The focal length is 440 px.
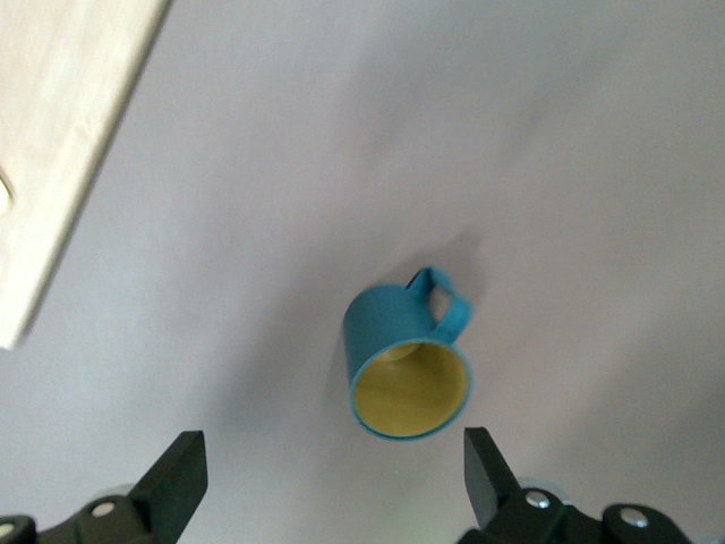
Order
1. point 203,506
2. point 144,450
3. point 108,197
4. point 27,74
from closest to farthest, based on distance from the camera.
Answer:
point 27,74 < point 108,197 < point 144,450 < point 203,506

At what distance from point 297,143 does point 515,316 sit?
0.234 metres

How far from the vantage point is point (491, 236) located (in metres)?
0.356

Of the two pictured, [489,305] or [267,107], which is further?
[489,305]

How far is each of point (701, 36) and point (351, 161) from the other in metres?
0.266

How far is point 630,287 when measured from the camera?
0.386 metres

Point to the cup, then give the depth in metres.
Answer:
[404,363], 0.350 metres

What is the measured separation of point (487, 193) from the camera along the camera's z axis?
1.119 ft

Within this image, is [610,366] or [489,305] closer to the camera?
[489,305]

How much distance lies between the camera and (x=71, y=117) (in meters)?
0.278

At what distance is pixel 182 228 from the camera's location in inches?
12.79

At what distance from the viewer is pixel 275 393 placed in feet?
1.276

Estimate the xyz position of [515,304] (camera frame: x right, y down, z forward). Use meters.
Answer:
(0.131, 0.026, 0.380)

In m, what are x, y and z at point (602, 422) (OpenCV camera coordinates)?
(0.239, 0.150, 0.439)

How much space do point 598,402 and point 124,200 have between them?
0.457 meters

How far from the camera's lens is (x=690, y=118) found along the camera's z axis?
0.334m

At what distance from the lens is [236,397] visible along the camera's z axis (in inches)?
15.17

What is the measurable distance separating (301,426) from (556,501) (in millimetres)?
332
